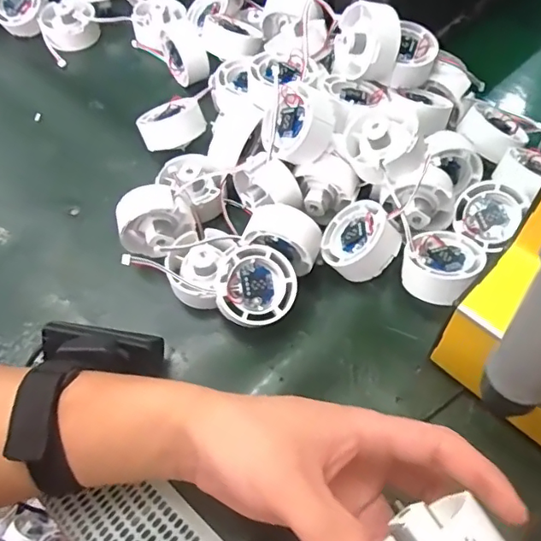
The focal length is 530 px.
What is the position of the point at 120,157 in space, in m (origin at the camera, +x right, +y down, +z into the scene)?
(-0.132, -0.099, 0.470)

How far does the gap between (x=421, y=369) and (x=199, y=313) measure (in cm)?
16.2

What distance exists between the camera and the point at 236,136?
400 mm

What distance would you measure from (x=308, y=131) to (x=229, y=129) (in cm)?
7.0

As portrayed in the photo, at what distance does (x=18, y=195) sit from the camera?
45.7 centimetres

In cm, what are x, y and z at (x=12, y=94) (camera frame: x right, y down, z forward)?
(-25.1, -17.1, 52.6)

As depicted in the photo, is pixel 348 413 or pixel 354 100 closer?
pixel 348 413

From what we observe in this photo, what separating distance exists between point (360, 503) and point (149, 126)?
13.43 inches

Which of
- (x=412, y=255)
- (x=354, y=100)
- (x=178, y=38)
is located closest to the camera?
(x=412, y=255)

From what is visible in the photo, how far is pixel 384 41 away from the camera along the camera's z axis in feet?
1.26

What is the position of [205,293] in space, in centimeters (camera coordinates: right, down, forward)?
(-4.5, 1.6, 36.7)

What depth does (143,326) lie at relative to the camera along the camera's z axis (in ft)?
1.28

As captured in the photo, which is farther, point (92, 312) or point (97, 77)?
point (97, 77)

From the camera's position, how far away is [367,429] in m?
0.24

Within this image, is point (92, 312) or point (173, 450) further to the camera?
point (92, 312)

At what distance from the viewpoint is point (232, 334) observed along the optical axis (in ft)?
1.22

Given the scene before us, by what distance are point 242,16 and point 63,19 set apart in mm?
181

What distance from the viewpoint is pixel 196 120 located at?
1.475 ft

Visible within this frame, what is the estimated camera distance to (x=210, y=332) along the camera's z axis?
0.38 m

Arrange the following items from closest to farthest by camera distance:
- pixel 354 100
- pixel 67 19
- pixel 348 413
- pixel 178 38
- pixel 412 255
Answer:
pixel 348 413 < pixel 412 255 < pixel 354 100 < pixel 178 38 < pixel 67 19

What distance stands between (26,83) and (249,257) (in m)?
0.33

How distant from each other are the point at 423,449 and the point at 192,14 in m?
0.48

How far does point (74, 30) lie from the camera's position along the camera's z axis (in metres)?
0.55
